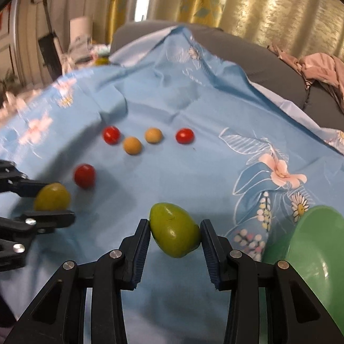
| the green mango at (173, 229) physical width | 3 centimeters |
